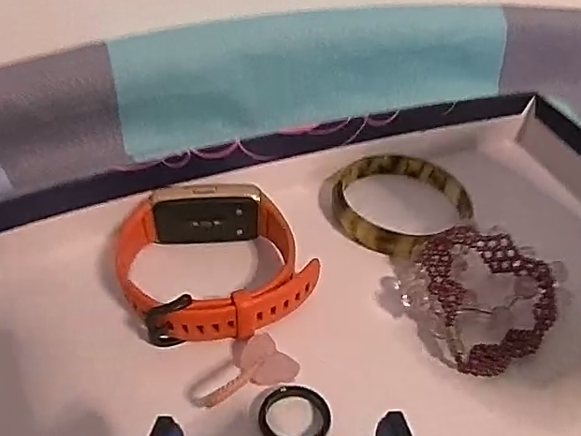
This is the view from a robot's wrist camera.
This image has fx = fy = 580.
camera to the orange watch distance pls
Depth: 216 millimeters.

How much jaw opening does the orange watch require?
It measures about 65 millimeters.

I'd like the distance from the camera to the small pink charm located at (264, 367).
Approximately 184 millimeters.

